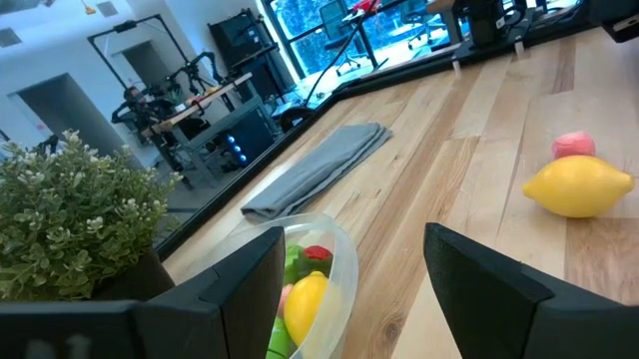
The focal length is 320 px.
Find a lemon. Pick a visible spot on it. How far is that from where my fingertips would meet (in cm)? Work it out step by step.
Where the fingertips would meet: at (352, 239), depth: about 11.0 cm
Lemon: at (577, 185), depth: about 22.0 cm
Ahead = object depth - fingertip depth = 22.0 - 11.0 = 11.0 cm
Right of the fingertips: about 16.5 cm
Down from the fingertips: about -1.7 cm
Total distance = sqrt(ahead^2 + right^2 + down^2) = sqrt(11.0^2 + 16.5^2 + (-1.7)^2) = 19.9 cm
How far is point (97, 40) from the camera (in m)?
3.448
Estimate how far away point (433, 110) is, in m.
0.518
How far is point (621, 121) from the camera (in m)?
0.301
